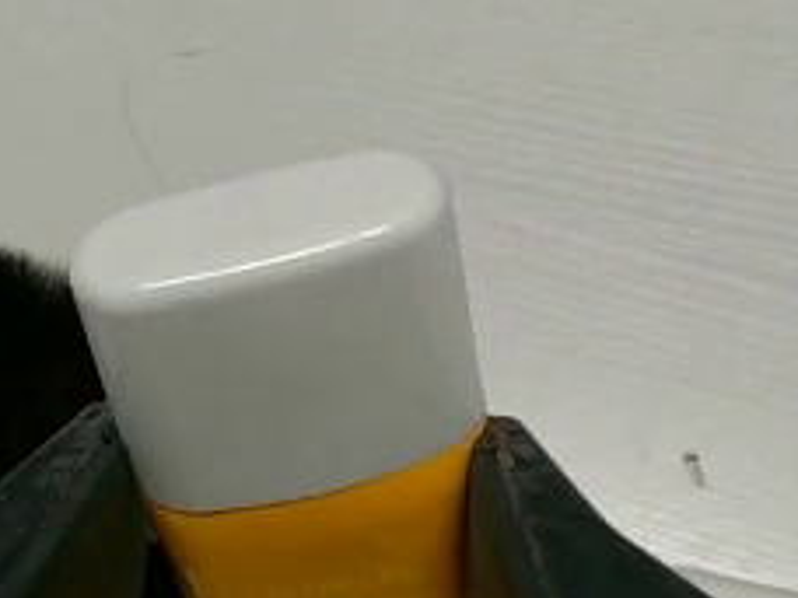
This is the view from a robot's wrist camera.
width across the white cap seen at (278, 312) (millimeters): 35
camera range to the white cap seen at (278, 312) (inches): 4.9
